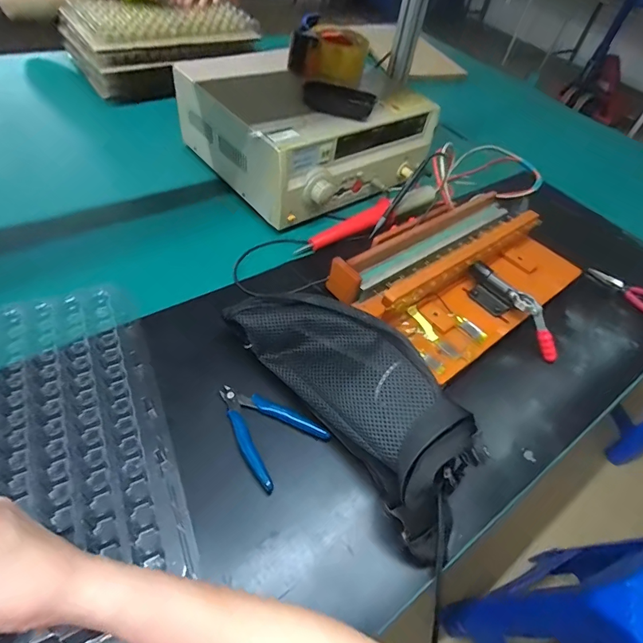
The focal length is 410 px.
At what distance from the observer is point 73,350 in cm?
45.4

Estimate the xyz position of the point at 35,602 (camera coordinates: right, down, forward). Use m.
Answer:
(-0.163, 0.160, 0.235)

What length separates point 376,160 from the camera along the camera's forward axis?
26.03 inches

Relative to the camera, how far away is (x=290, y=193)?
582mm

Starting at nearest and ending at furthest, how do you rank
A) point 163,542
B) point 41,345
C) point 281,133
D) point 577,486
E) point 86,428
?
point 163,542 < point 86,428 < point 41,345 < point 281,133 < point 577,486

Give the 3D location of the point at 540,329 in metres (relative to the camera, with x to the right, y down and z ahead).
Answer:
(0.278, 0.010, 0.522)

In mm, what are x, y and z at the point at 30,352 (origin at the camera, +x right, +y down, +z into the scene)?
(-324, 34, 455)

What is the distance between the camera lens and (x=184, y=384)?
1.521ft

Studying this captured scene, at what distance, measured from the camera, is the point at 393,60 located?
2.337 ft

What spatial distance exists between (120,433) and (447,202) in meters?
0.519

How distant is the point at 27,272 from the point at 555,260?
2.581ft

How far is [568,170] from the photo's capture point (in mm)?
1058

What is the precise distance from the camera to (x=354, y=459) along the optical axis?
414mm

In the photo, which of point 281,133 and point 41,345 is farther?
point 281,133

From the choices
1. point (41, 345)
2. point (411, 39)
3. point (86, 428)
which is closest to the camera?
point (86, 428)

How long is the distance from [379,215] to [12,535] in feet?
1.855

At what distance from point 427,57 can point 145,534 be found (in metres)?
1.203

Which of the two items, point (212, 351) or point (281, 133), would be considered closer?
point (212, 351)

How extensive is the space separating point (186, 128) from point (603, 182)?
0.956m

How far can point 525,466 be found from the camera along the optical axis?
17.12 inches

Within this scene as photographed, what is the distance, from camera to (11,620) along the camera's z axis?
0.232 m

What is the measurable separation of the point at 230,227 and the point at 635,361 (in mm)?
694

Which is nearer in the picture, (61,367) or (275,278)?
(61,367)
